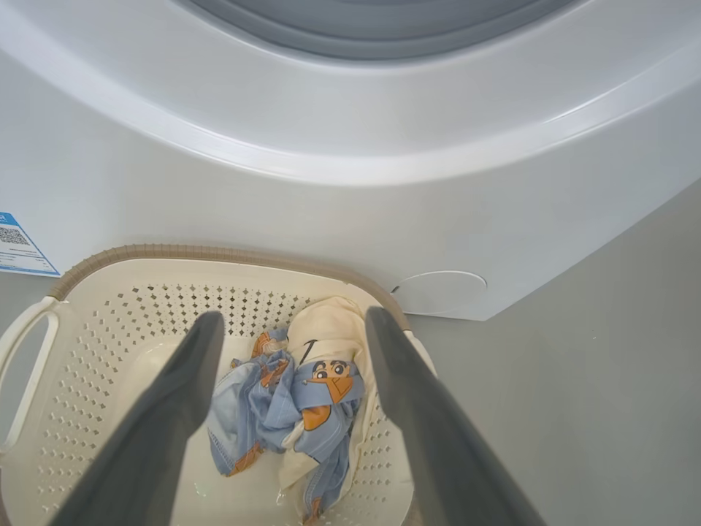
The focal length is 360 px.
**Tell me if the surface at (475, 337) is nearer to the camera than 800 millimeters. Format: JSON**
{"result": true}

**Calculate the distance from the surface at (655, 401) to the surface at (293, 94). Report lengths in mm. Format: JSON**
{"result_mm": 601}

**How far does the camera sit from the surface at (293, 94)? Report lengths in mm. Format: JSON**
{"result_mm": 205}

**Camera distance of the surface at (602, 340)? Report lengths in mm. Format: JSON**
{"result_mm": 537}

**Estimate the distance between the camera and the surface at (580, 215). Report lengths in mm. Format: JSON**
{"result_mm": 299}

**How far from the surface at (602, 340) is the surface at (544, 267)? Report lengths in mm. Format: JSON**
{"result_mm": 257}

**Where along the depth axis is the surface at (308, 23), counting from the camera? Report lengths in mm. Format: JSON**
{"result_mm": 175}

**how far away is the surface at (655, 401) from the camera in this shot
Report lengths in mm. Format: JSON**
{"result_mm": 508}

